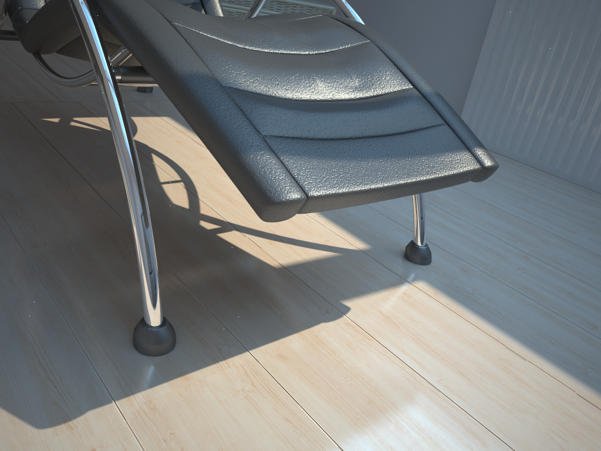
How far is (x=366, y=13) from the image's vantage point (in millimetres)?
3246

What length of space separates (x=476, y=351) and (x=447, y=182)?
36 cm

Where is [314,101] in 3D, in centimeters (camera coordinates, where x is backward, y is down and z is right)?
(-103, -25, 3)

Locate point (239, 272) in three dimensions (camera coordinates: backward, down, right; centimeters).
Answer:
(-120, 11, -14)

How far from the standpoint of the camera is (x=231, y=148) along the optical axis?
769mm

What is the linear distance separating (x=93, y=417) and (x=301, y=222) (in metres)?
0.84

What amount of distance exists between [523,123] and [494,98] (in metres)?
0.20

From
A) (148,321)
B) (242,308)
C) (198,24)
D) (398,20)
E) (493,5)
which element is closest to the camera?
(148,321)

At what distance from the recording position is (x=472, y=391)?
964 mm

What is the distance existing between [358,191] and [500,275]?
75 centimetres

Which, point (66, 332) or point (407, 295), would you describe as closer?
point (66, 332)

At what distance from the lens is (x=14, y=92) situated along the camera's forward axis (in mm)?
2156

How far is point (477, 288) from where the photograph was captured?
1.32 metres

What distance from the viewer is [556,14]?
2.29 meters

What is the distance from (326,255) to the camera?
1341 millimetres

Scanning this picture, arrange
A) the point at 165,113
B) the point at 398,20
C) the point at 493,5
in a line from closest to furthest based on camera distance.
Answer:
the point at 165,113 < the point at 493,5 < the point at 398,20

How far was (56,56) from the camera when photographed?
114 inches

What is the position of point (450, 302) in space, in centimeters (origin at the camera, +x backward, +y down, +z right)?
(-124, 18, 36)

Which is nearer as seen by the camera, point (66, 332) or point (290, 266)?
point (66, 332)

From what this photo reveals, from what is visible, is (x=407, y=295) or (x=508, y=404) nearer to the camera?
(x=508, y=404)

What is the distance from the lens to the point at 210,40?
965mm

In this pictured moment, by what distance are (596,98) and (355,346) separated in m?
1.83

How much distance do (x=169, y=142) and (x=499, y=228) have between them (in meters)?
1.20
